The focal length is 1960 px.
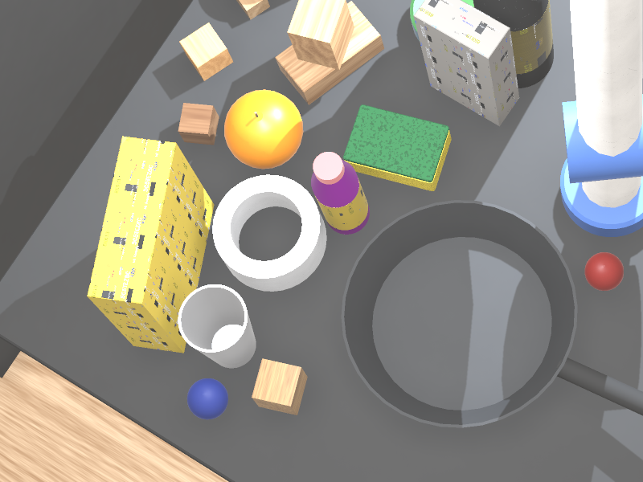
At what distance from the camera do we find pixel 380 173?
2071 mm

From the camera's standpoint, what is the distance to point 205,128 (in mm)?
2100

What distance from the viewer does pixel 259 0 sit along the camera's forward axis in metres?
2.15

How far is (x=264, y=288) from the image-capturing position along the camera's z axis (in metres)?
2.06

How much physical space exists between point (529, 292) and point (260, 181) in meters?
0.30

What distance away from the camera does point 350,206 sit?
2001 millimetres

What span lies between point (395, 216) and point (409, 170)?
55 millimetres

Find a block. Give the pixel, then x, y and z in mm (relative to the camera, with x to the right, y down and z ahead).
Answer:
(280, 386), at (-42, 148, 1992)

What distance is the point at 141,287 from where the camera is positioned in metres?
1.89

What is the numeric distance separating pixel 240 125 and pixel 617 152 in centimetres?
41.4

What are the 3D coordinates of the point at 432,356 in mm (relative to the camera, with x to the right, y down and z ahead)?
(114, 119, 2018)

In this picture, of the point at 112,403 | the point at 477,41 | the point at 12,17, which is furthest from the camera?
the point at 12,17

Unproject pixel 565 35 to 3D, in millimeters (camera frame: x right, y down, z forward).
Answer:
(263, -221, 2108)

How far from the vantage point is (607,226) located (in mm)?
2002

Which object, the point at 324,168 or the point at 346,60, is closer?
the point at 324,168

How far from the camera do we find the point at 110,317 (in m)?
1.96

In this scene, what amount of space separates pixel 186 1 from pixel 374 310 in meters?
0.82
